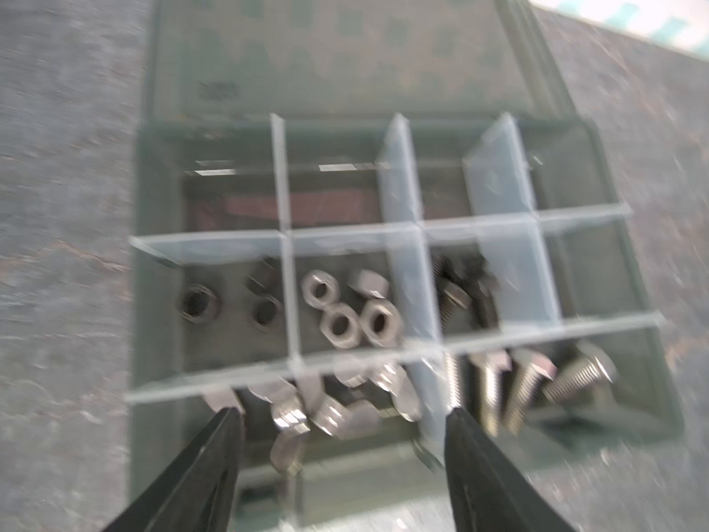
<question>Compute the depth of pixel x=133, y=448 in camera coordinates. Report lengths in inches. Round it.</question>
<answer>About 5 inches.</answer>
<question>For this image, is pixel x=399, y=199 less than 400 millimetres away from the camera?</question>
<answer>Yes.</answer>
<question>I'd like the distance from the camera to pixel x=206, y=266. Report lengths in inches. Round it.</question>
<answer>About 7 inches.</answer>
